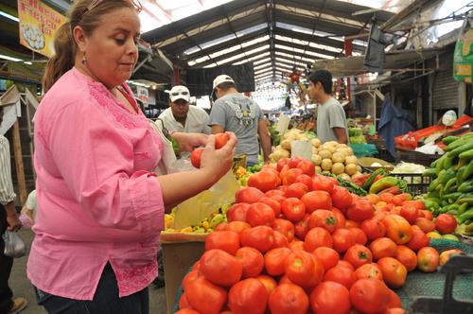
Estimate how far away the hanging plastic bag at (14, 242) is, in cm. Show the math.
Endpoints: (15, 231), (15, 258)
Real span ~ 26.9 cm
Apparent span = 258 - 231 = 27 px
Focal length ~ 370 px
Distance from the camera = focal length * real span / apparent span = 370 * 26.9 / 27 = 368.6 cm
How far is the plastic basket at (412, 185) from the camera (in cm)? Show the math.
Endpoints: (392, 176), (429, 176)
Real span ~ 33.7 cm
Apparent span = 429 - 392 = 37 px
Distance from the camera = focal length * real span / apparent span = 370 * 33.7 / 37 = 337.0 cm
